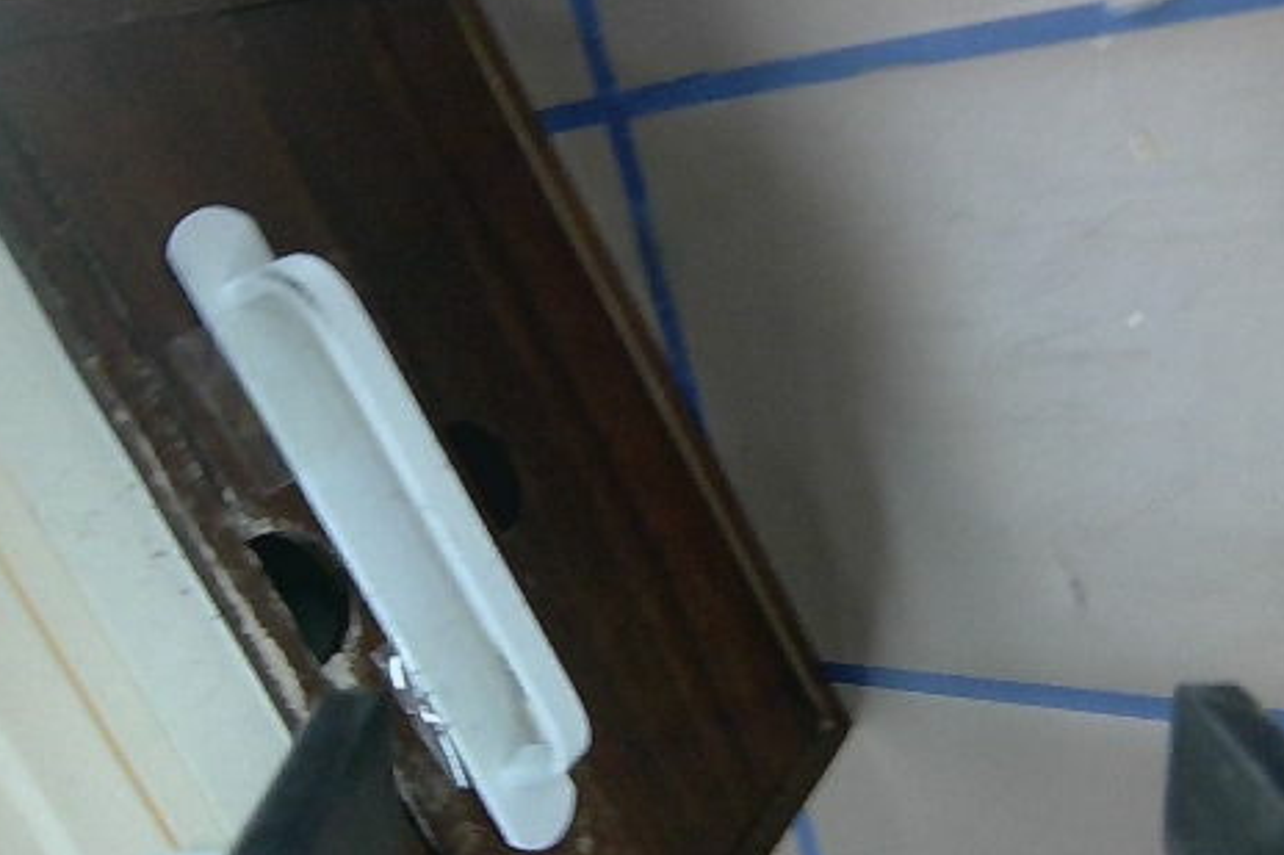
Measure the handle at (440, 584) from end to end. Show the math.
Actual size ≈ 20.2 cm
Edge pixels: (221, 209), (571, 809)
Size in pixels = √((571 − 221)² + (809 − 209)²) = 695 px
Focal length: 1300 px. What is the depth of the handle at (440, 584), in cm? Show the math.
Depth = focal length × actual size / size in pixels = 1300 × 20.2 / 695 = 37.8 cm
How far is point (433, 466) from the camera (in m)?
0.347
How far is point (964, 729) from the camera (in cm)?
49.8
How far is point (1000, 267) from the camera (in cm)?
41.5
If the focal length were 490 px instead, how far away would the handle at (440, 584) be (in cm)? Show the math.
Depth = focal length × actual size / size in pixels = 490 × 20.2 / 695 = 14.2 cm
